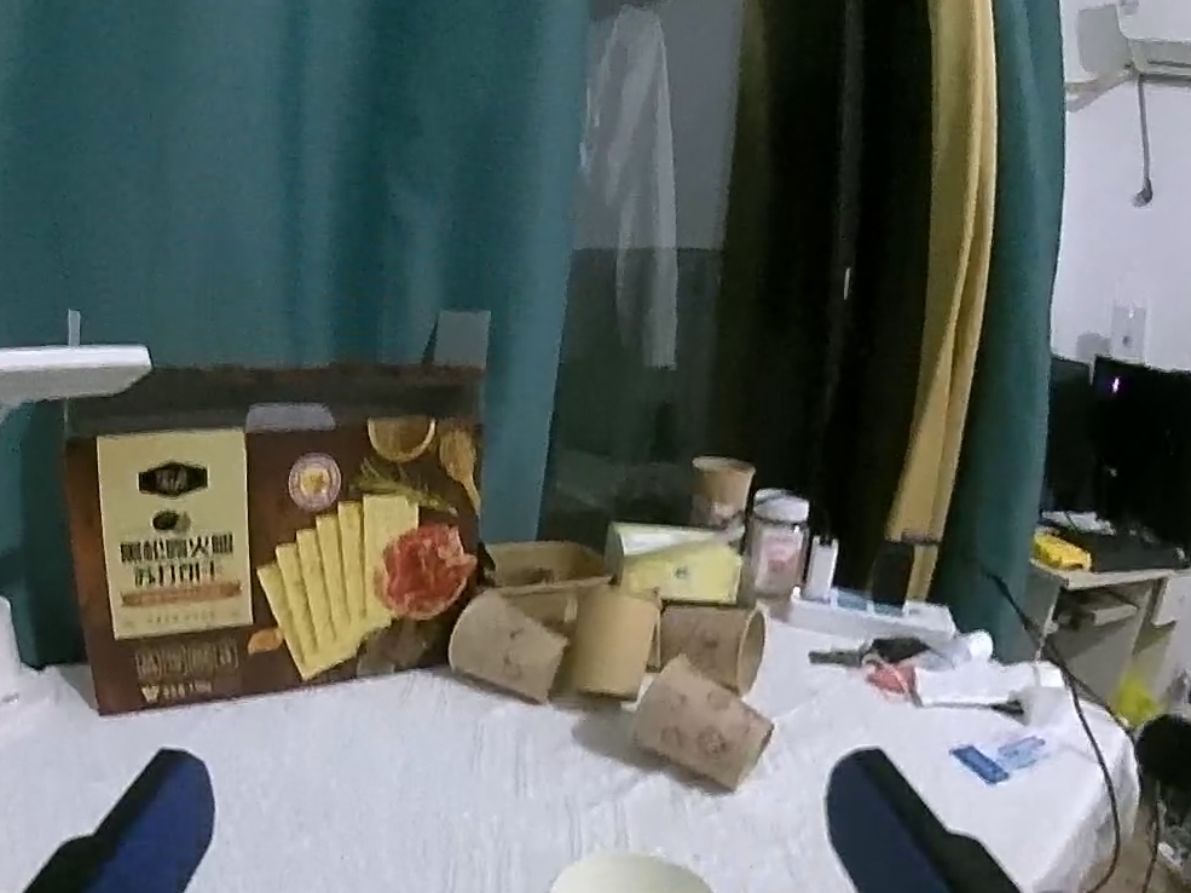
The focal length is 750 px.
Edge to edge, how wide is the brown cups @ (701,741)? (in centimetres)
Close to 6.5 cm.
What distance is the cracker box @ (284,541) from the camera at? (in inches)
About 21.1 in from the camera.
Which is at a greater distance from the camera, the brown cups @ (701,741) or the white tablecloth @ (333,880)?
The brown cups is the more distant one.
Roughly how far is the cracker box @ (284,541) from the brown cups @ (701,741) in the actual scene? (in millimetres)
My estimate is 329 mm.
